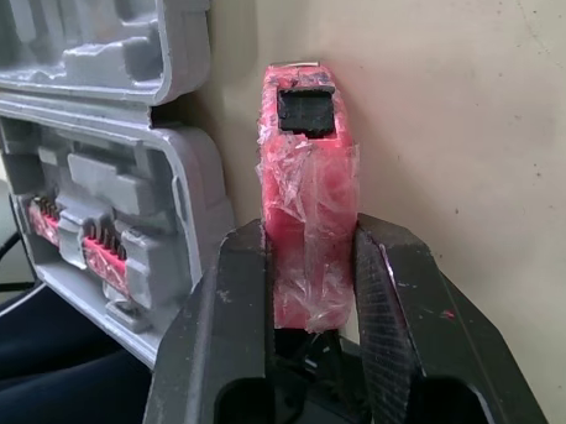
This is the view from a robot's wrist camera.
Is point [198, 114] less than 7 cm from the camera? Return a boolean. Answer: False
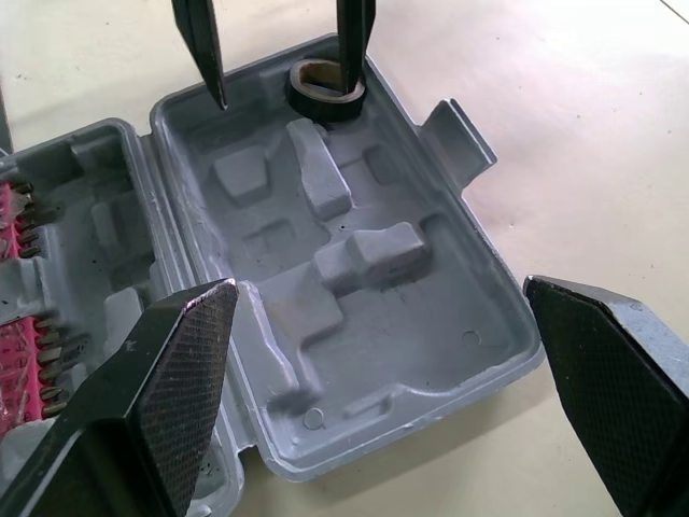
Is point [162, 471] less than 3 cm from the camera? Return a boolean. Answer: False
